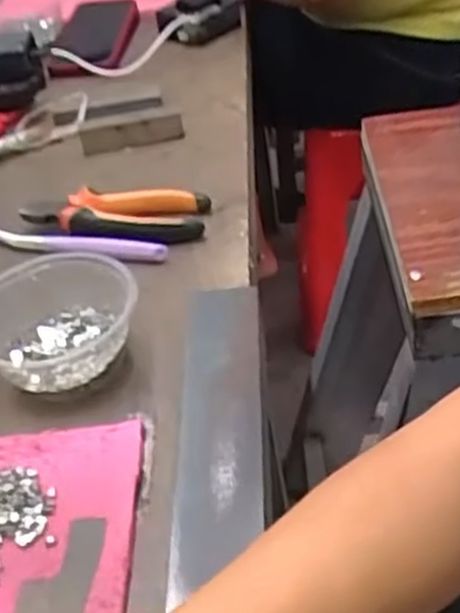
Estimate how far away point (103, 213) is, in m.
0.61
